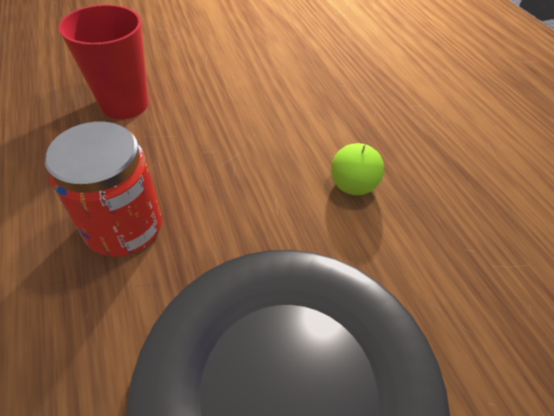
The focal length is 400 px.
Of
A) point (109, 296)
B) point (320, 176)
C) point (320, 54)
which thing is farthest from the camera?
point (320, 54)

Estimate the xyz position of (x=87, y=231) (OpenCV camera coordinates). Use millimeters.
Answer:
(-174, 22, 367)

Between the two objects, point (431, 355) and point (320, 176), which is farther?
point (320, 176)

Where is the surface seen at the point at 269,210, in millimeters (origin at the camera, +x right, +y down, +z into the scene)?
(-8, 2, 451)

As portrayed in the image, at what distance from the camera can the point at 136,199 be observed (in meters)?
0.356

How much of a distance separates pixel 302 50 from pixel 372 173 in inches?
12.70

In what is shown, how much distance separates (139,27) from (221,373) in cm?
38.6

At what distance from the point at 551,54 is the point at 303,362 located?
0.703 m

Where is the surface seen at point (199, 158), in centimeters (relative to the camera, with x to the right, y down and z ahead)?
(-9.6, -6.2, 49.5)

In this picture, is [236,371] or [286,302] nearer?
[236,371]

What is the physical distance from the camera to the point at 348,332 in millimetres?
365

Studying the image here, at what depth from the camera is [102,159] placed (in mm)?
331

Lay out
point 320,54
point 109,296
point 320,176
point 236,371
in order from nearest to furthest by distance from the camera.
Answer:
point 236,371
point 109,296
point 320,176
point 320,54

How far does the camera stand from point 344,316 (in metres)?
0.371

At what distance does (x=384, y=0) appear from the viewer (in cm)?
78.8

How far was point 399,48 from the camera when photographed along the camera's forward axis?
0.681 meters

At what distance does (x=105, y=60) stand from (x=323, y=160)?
0.280 metres

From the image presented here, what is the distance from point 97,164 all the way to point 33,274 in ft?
0.481

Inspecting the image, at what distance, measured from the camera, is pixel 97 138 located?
34.6 cm

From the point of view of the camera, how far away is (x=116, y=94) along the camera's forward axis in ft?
1.621

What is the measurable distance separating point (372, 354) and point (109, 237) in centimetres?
26.1

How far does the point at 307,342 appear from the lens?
357 millimetres
